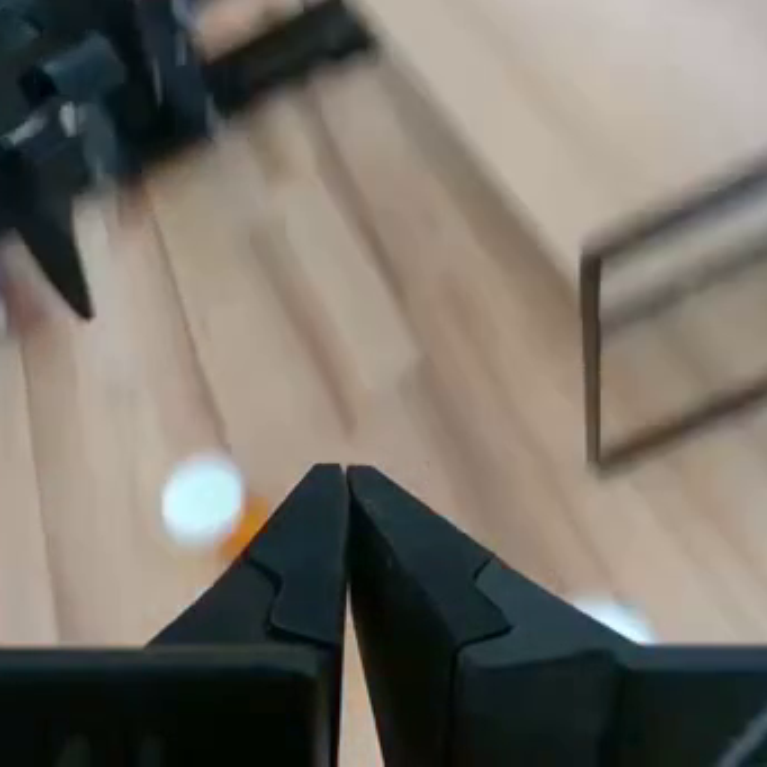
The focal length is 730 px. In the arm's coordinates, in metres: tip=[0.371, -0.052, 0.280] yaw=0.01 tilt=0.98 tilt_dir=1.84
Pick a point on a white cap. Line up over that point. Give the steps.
White cap: at (203, 495)
Going straight down, the gripper lands at: (527, 724)
Gap right in the picture ≈ -0.138 m
Gap up in the picture ≈ 0.105 m
Picture right, in the arm's axes = (cos(yaw), sin(yaw)) = (cos(0.01), sin(0.01)) = (1.000, 0.010)
Picture up, in the arm's axes = (-sin(yaw), cos(yaw)) = (-0.010, 1.000)
Move = gap right * picture right + gap up * picture up = -0.138 * (1.000, 0.010) + 0.105 * (-0.010, 1.000) = (-0.139, 0.104) m
Goal = tip + move = (0.371, -0.052) + (-0.139, 0.104) = (0.232, 0.052) m
Distance to move = sqrt((-0.139)^2 + 0.104^2) = 0.174 m
Already lined up (within 0.02 m)? 0.174 >= 0.02, so no
